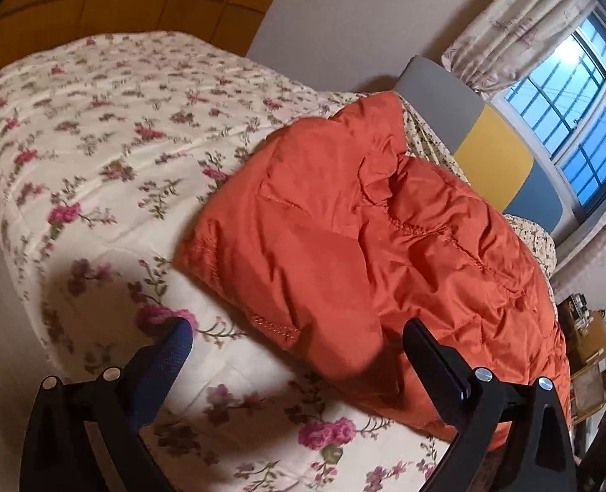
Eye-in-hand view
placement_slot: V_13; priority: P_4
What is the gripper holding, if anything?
The gripper does not appear to be holding anything.
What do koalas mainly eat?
Koalas mainly eat eucalyptus leaves.
Looking at this photo, what's the depth of the floral quilt @ (102, 145)? Use metres. Answer in a sentence.
The range from the camera to the floral quilt @ (102, 145) is 0.143 m.
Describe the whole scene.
A bed with pale, flower-patterned bedding fills much of the view, and a puffy red-orange quilted item lies crumpled on top of it. Behind it are a padded panel in grey, yellow and blue, a patterned curtain and a window with bars. Two black gripper fingers reach in from the bottom of the view.
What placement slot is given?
The placement slot given is V_13.
dist the spot @ (373, 236) to the floral quilt @ (102, 145)? Use metres. Answer in a sentence.
The distance of the spot @ (373, 236) from the floral quilt @ (102, 145) is about 0.210 m.
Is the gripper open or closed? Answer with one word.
Open
